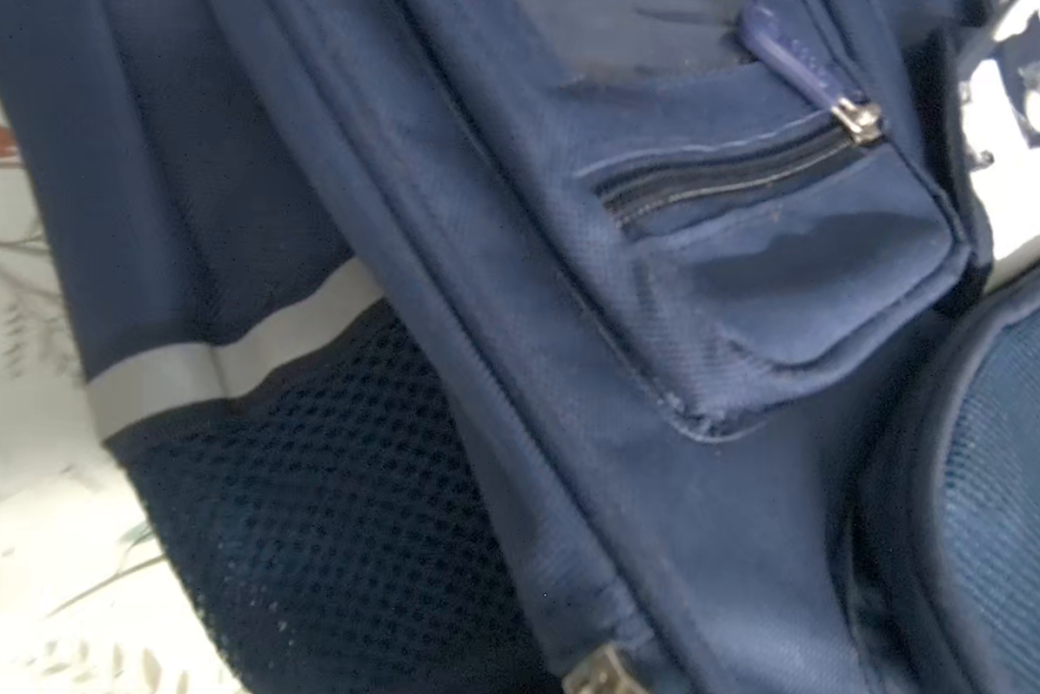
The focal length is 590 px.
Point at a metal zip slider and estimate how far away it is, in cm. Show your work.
Position in the image: (787, 55)
Opposite edges: (742, 13), (880, 139)
Apparent size = sqrt((880 - 742)**2 + (139 - 13)**2) = 187 px
Physical size ~ 4.1 cm
Depth = focal length * physical size / apparent size = 590 * 4.1 / 187 = 12.9 cm
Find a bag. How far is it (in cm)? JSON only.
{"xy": [560, 190], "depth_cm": 7.8}
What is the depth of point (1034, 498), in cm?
11.6
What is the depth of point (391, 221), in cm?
7.3
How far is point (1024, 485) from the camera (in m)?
0.114
